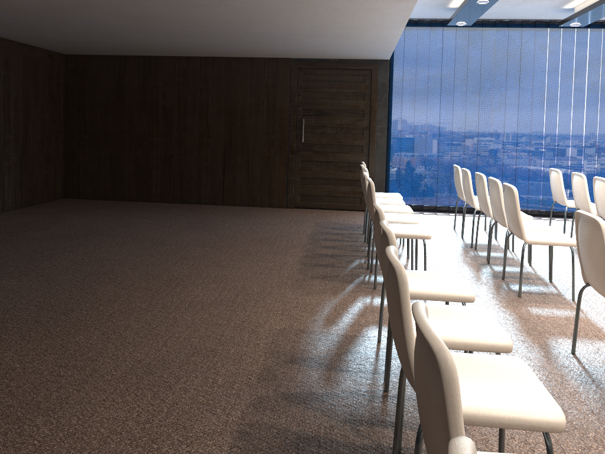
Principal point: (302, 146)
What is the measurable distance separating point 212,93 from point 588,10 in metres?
5.57

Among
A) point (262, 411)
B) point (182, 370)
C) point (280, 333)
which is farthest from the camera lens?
point (280, 333)

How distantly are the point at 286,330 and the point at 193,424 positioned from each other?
1147mm

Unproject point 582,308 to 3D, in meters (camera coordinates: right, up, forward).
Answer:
(2.14, -1.24, 3.96)

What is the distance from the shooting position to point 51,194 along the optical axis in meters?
8.53

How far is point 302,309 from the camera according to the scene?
12.4ft

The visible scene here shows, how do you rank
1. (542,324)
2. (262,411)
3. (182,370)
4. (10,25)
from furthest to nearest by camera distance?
(10,25) → (542,324) → (182,370) → (262,411)

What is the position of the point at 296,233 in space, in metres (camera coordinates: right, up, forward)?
(-0.07, -1.08, 6.52)

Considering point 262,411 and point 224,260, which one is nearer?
point 262,411

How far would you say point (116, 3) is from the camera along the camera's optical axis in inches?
196

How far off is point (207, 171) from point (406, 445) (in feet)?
22.3

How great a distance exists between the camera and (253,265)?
16.2 feet

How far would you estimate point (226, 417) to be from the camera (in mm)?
2336

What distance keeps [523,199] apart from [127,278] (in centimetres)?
644

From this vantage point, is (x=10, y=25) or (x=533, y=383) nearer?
(x=533, y=383)

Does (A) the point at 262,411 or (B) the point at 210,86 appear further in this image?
(B) the point at 210,86

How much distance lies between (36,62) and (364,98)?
5154 millimetres

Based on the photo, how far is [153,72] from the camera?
8.66 meters

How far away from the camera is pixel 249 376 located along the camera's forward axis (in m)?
2.73

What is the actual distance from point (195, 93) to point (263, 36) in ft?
8.09

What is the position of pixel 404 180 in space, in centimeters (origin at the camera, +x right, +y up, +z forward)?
(168, -55, 853)

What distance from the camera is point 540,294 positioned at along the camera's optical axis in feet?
14.1

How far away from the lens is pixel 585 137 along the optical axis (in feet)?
26.9
